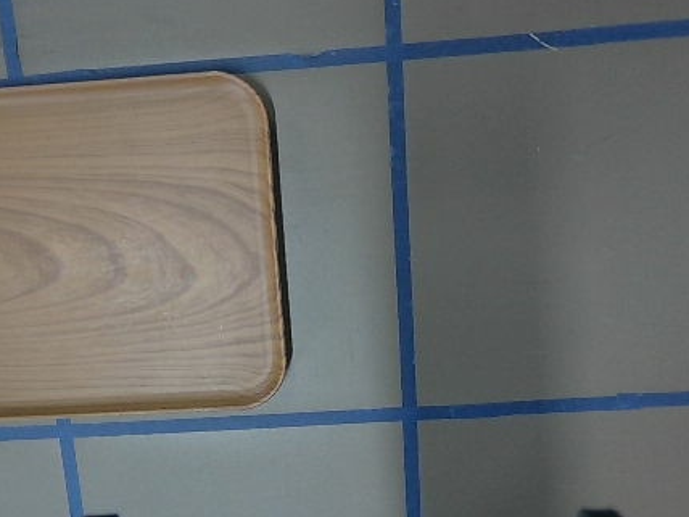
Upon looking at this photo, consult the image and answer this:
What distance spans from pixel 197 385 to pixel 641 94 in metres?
0.346

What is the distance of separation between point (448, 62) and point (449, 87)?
0.016 m

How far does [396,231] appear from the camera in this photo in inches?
19.51

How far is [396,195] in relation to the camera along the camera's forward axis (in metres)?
0.491

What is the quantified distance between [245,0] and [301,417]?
0.918 feet

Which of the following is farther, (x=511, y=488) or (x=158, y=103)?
(x=511, y=488)

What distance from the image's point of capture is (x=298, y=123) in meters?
0.480

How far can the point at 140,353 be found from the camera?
1.663ft

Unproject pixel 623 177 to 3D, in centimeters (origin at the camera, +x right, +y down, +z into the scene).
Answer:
(17.7, -5.1, 49.2)

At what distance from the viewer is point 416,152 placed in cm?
48.6

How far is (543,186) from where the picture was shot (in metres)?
0.492

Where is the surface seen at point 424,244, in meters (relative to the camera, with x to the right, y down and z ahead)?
(0.052, -0.010, 0.498)

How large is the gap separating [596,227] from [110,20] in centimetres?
33.9

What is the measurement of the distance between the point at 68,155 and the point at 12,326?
126mm

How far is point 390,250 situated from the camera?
0.498m

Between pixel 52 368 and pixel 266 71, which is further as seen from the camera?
pixel 52 368

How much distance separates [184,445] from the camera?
522 millimetres

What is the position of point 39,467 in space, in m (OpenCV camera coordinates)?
(-0.220, 0.151, 0.523)

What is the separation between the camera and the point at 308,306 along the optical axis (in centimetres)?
50.4

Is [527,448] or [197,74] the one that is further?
[527,448]

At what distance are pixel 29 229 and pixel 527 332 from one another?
13.44 inches
